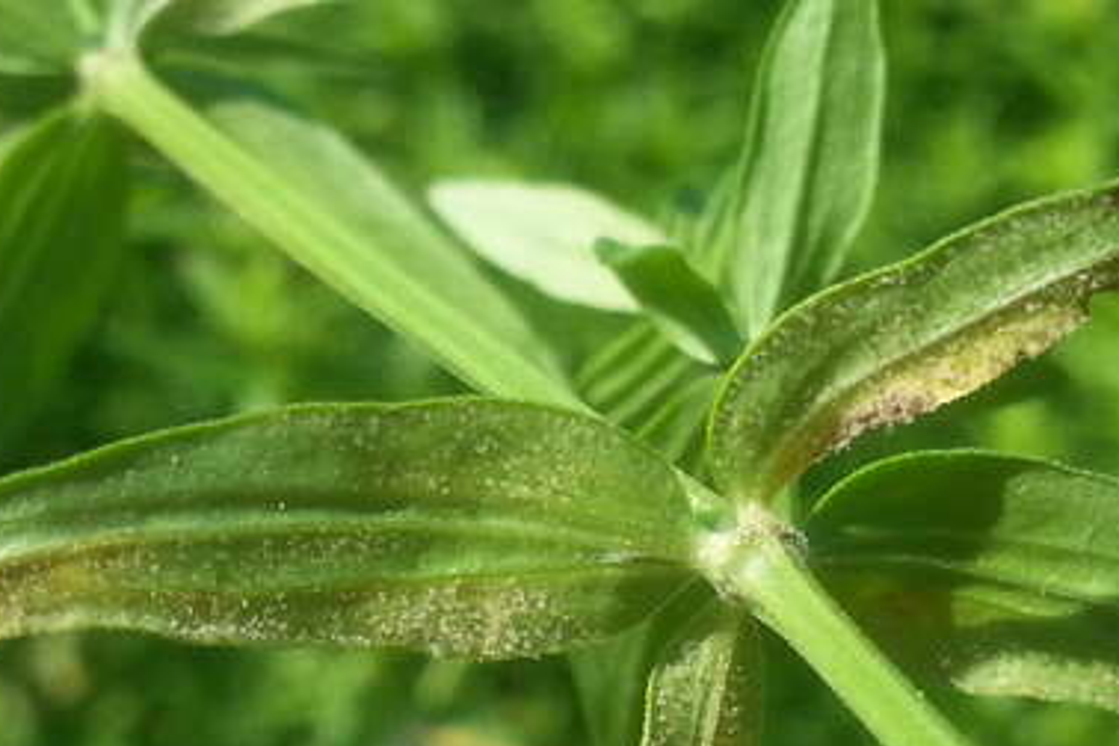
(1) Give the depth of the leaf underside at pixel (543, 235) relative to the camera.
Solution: about 18.5 cm
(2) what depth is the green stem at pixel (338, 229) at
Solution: about 16.6 cm
